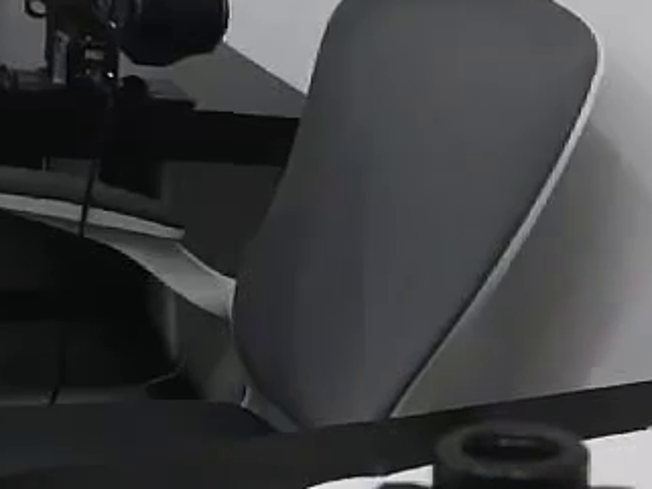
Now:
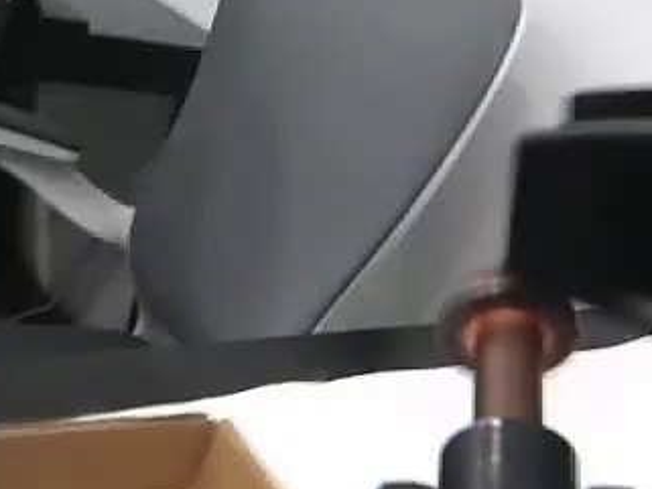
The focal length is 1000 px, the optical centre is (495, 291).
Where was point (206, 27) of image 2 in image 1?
[303, 96]
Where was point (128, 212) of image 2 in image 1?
[231, 285]
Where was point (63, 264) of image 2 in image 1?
[188, 331]
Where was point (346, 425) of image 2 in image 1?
out of view
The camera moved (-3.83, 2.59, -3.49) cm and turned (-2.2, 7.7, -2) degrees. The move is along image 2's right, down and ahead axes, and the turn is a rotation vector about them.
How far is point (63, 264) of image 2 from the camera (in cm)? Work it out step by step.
In image 1: (188, 331)
Lens distortion: small
Corrected for the turn = (188, 331) rotated by (2.2, -7.7, 2) degrees = (33, 280)
Shift in x = 33 - 63 = -30 px
Pixels from centre = 33 - 495 = -462 px
Depth = (focal length * move right - pixels from centre * move ahead) / shift = (1000 * (-3.83) - (-462) * (-3.49)) / (-30) = (-3830 - 1612.38) / (-30) = -5442.38 / (-30) = 181.4 cm
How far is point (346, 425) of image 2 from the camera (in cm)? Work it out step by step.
In image 1: out of view, so can't triangulate
Depth ≈ 56.2 cm
